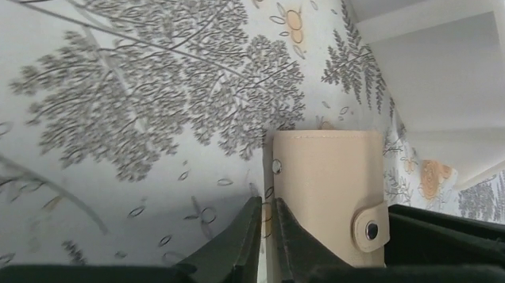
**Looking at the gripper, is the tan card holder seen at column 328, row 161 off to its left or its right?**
right

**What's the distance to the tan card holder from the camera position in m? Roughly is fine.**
0.16 m

